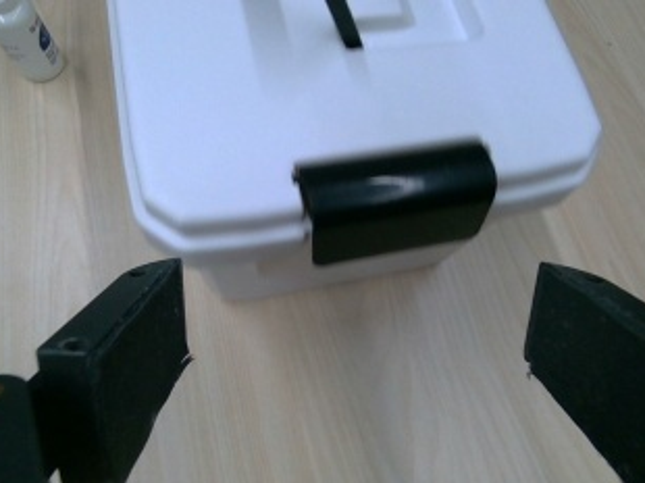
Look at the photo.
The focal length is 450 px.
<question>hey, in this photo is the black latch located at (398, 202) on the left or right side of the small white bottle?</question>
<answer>right</answer>
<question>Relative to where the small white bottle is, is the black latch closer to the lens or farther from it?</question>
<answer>closer</answer>
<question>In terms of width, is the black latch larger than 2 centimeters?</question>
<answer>yes</answer>
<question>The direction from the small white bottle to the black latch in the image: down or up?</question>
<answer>down</answer>
